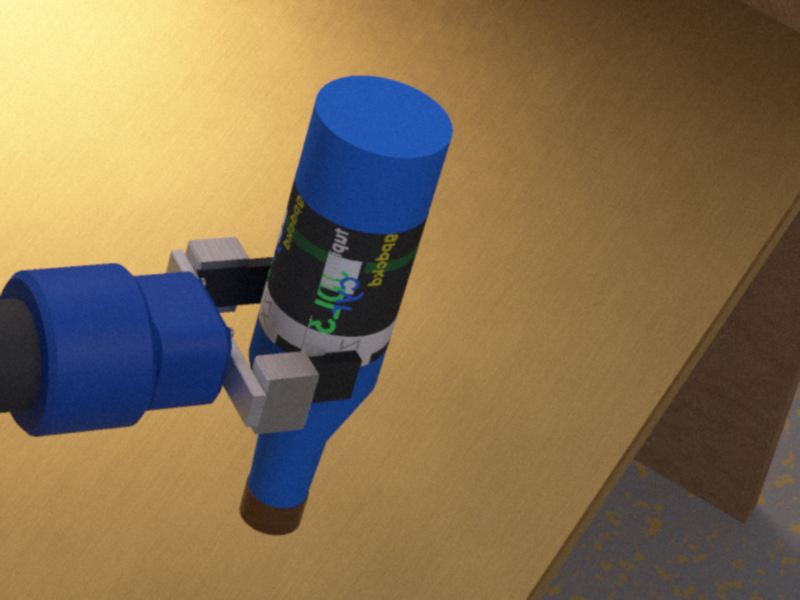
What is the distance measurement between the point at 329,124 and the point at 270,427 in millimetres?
136

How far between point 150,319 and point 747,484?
111.9 cm

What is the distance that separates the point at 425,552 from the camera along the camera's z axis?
1.493 meters

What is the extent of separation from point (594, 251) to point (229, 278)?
1.310ft

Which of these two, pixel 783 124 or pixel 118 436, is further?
pixel 783 124

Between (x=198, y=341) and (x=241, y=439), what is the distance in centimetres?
36.2

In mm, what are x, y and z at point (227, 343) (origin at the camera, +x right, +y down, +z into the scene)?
(-74, 19, 1171)

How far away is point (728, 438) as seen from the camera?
214.6cm

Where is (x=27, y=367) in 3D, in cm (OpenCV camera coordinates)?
(-15.5, 2.8, 113.6)

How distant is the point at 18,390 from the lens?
1138mm

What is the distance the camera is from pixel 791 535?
2254 mm

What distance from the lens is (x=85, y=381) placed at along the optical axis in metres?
1.137

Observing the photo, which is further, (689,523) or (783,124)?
(689,523)

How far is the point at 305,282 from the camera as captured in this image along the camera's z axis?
1.179m

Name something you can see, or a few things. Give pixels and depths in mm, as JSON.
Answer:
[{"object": "bottle", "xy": [342, 264], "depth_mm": 1168}]

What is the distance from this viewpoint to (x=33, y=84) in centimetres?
162.2

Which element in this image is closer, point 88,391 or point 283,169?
point 88,391

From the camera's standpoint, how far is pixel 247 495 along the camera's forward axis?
50.31 inches
